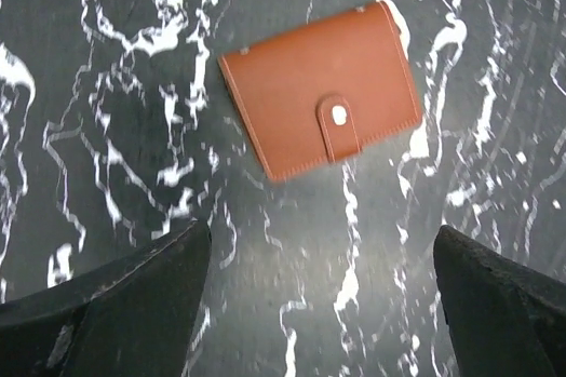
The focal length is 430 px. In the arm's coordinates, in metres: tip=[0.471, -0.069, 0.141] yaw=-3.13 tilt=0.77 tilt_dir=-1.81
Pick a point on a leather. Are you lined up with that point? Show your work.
Leather: pixel (344, 59)
Spot straight below the gripper: (278, 186)
Gap right in the picture ≈ 0.038 m
Gap up in the picture ≈ 0.076 m
Picture right, in the arm's axes = (cos(yaw), sin(yaw)) = (cos(-3.13), sin(-3.13)) = (-1.000, -0.012)
Picture up, in the arm's axes = (-sin(yaw), cos(yaw)) = (0.012, -1.000)
Move = gap right × picture right + gap up × picture up = 0.038 × (-1.000, -0.012) + 0.076 × (0.012, -1.000) = (-0.037, -0.076) m
Goal = tip + move = (0.471, -0.069) + (-0.037, -0.076) = (0.434, -0.145) m
Distance to move = √((-0.037)² + (-0.076)²) = 0.085 m
Lined up (within 0.02 m)? 0.085 ≥ 0.02, so no
